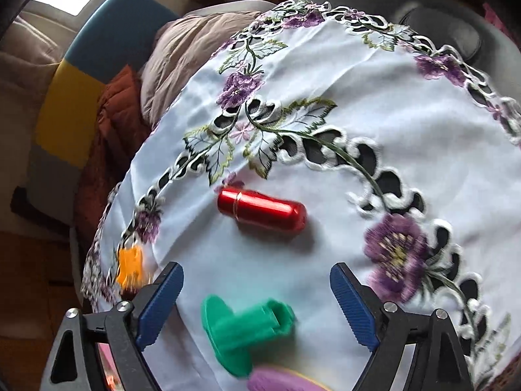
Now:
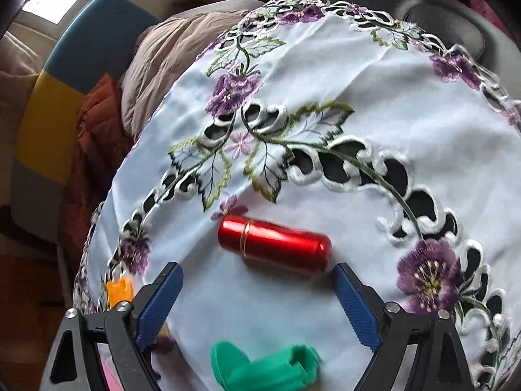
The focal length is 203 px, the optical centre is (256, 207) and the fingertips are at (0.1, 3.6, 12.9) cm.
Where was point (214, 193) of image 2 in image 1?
[219, 171]
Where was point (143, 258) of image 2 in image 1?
[154, 228]
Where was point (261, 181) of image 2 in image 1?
[256, 161]
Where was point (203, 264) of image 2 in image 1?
[204, 230]
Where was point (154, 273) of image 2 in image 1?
[163, 240]
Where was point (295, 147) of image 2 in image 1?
[285, 134]
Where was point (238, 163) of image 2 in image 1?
[239, 147]
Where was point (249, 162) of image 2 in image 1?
[248, 146]
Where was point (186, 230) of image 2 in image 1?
[194, 202]
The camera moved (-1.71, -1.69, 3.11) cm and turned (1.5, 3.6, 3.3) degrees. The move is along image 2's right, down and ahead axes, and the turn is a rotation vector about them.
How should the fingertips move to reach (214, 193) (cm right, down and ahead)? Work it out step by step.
Same point in image 1: (219, 171)
Lens distortion: too large to triangulate
Depth ≈ 16.6 cm
Right of the camera = (x − centre x) × depth / focal length = (214 − 256) × 16.6 / 203 = -3.4 cm
Down from the camera = (y − centre y) × depth / focal length = (193 − 207) × 16.6 / 203 = -1.1 cm
From the fingertips = (right, down, depth) − fingertips = (-3.4, -1.1, 16.6) − (0.1, 3.6, 12.9) = (-3.5, -4.7, 3.7) cm
Is that point where the fingertips would close? no
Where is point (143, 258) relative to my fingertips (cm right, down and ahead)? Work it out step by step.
Same point in image 1: (154, 228)
Lens distortion: too large to triangulate
Depth ≈ 19.7 cm
Right of the camera ≈ -12.7 cm
Down from the camera ≈ 5.7 cm
From the fingertips = (right, down, depth) − fingertips = (-12.7, 5.7, 19.7) − (0.1, 3.6, 12.9) = (-12.8, 2.1, 6.8) cm
Is that point where the fingertips would close? no
